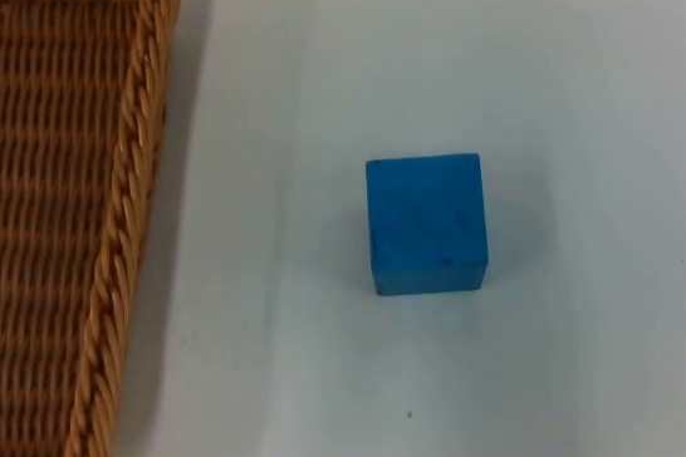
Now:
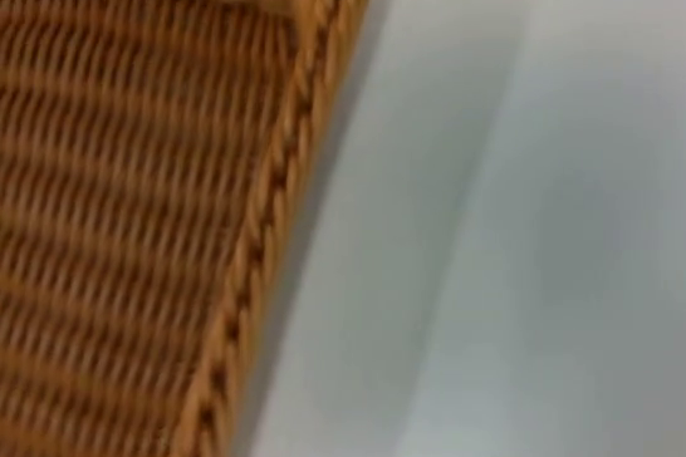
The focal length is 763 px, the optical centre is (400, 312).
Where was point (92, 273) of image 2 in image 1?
[12, 206]
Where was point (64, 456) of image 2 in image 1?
[7, 343]
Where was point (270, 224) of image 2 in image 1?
[136, 115]
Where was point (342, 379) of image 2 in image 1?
[222, 258]
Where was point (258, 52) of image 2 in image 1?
[121, 30]
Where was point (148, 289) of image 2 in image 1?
[58, 211]
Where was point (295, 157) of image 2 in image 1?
[148, 68]
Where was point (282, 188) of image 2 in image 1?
[141, 90]
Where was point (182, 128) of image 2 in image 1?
[70, 91]
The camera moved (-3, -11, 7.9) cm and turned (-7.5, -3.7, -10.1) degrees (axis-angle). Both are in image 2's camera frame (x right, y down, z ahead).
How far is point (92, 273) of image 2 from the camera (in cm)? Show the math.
Same point in image 1: (12, 206)
Lens distortion: small
Corrected for the turn = (12, 206) rotated by (7.5, 3.7, 10.1) degrees = (94, 44)
Disparity in y = 44 - 273 = -229 px
Pixels from centre = 44 - 312 = -268 px
Depth = (focal length · move down - pixels from centre · move ahead) / disparity = (763 · (-11) - (-268) · 7.9) / (-229) = (-8393 - (-2117.2)) / (-229) = -6275.8 / (-229) = 27.4 cm
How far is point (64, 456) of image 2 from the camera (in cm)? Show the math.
Same point in image 1: (7, 343)
Lens distortion: small
Corrected for the turn = (7, 343) rotated by (7.5, 3.7, 10.1) degrees = (73, 180)
Disparity in y = 180 - 456 = -276 px
Pixels from centre = 180 - 312 = -132 px
Depth = (focal length · move down - pixels from centre · move ahead) / disparity = (763 · (-11) - (-132) · 7.9) / (-276) = (-8393 - (-1042.8)) / (-276) = -7350.2 / (-276) = 26.6 cm
